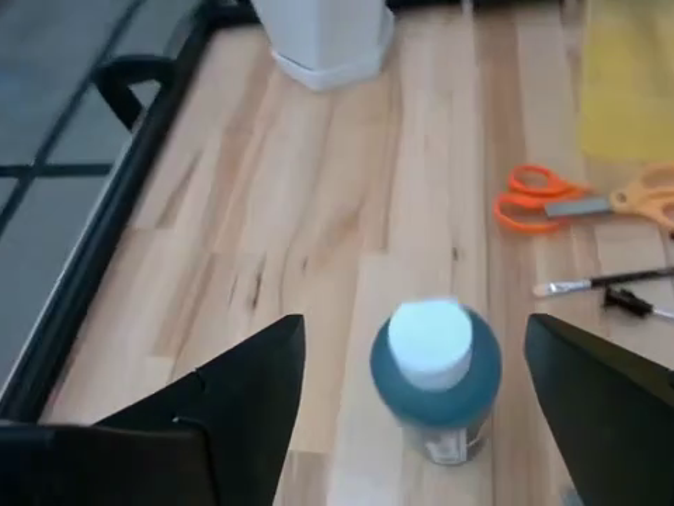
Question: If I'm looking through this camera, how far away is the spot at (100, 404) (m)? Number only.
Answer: 0.348

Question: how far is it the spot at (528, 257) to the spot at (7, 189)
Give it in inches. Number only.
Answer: 89.9

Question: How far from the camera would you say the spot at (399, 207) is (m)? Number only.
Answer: 0.377

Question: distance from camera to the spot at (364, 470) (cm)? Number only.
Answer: 27.8

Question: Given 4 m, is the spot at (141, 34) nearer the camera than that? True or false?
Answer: True

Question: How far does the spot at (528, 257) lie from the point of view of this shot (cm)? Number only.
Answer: 32.3

